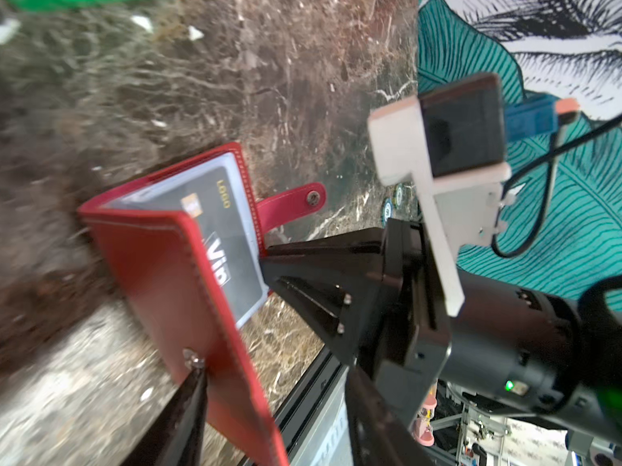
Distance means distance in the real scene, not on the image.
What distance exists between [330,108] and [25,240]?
0.24 m

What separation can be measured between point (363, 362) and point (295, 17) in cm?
22.5

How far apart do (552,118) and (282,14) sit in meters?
0.17

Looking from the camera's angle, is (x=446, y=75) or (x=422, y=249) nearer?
(x=422, y=249)

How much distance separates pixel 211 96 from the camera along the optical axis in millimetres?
143

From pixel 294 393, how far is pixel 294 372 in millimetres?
20

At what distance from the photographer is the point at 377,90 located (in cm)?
34.8

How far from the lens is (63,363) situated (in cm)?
9.5

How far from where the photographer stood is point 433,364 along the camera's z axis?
0.392 ft

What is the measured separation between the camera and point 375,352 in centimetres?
15.4

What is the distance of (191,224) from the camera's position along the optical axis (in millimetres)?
70

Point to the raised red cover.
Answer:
(167,276)

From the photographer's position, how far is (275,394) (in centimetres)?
22.2

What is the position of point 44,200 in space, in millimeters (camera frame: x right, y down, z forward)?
(-97, -11, 86)

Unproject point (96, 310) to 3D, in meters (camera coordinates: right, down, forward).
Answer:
(-0.091, 0.031, 0.103)

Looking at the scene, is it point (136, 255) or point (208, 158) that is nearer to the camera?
point (136, 255)

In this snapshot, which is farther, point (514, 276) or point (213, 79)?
point (514, 276)

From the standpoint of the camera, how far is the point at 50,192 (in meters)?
0.09
